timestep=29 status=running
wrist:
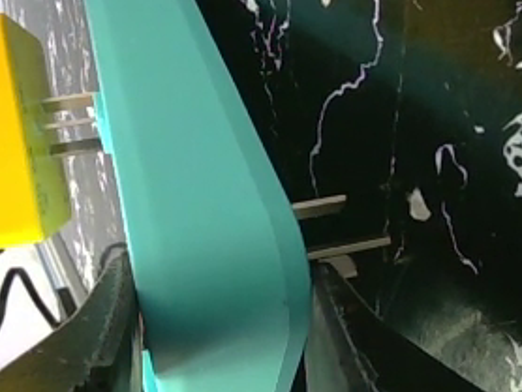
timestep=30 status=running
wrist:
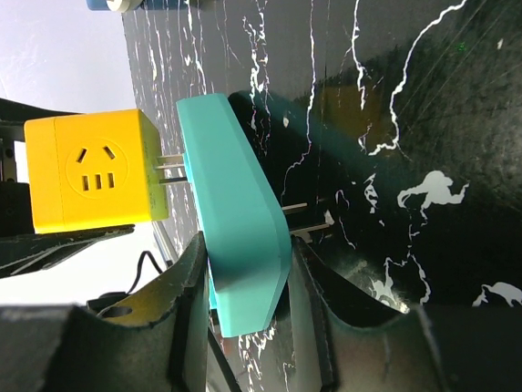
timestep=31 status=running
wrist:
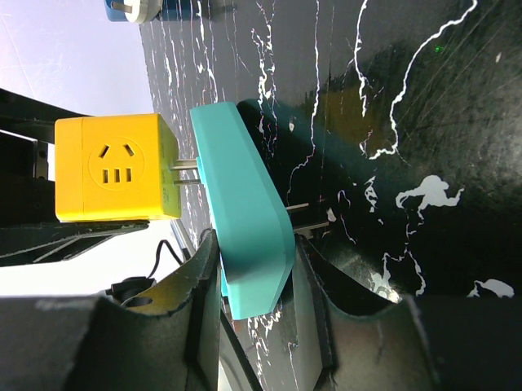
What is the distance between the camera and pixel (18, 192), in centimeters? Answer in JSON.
{"value_cm": 21.1}
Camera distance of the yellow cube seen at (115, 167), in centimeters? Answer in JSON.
{"value_cm": 17.6}
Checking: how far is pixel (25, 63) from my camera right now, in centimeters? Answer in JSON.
{"value_cm": 58.6}
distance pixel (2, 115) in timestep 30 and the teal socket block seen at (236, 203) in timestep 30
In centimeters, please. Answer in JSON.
{"value_cm": 14.9}
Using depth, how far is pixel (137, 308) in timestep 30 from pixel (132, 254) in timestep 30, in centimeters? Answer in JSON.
{"value_cm": 83.3}
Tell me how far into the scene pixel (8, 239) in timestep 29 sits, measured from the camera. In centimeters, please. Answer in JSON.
{"value_cm": 18.4}
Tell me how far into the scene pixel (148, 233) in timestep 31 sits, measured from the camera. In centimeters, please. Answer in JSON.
{"value_cm": 83.9}
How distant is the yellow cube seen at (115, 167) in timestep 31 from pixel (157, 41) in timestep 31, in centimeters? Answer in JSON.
{"value_cm": 35.3}
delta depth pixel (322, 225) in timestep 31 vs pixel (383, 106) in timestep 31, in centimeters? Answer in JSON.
{"value_cm": 4.8}
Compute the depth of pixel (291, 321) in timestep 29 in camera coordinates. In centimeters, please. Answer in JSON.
{"value_cm": 13.5}
